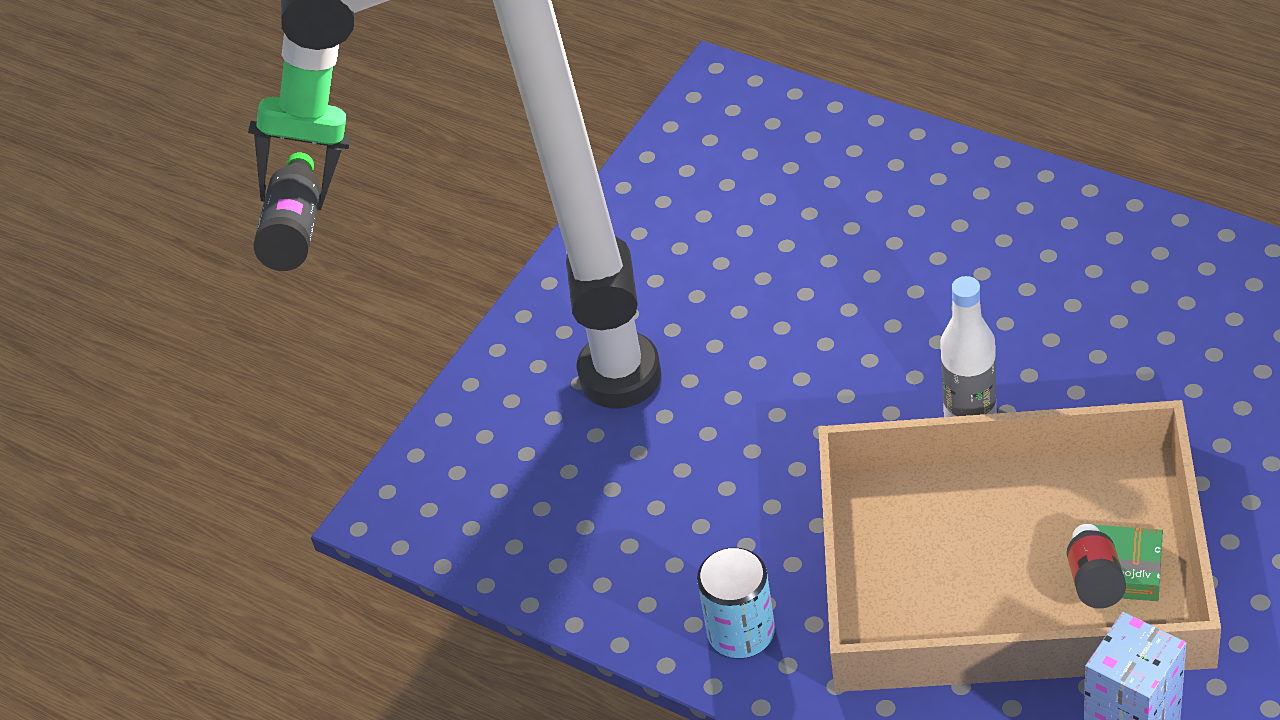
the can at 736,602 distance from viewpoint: 2.64 m.
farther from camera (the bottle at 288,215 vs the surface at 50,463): The surface at 50,463.
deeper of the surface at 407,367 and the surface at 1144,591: The surface at 407,367.
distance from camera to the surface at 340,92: 4.39 m.
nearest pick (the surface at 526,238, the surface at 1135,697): The surface at 1135,697.
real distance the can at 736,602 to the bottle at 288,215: 0.62 m.
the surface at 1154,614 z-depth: 2.69 m.
